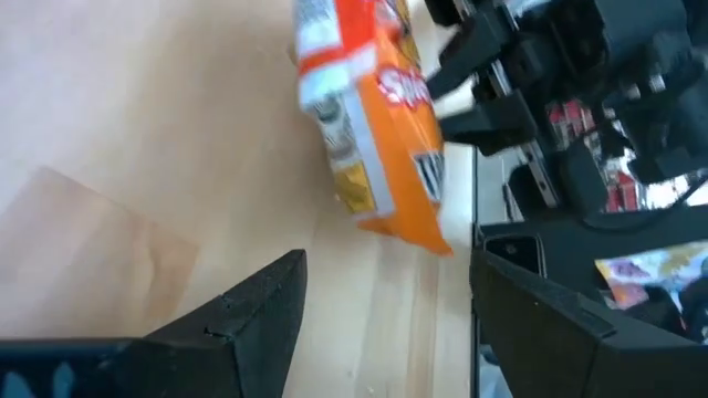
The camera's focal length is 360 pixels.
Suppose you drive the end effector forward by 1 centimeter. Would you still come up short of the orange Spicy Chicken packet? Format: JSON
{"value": true}

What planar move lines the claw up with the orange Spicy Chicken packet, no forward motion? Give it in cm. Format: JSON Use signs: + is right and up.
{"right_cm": -0.7, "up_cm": 4.7}

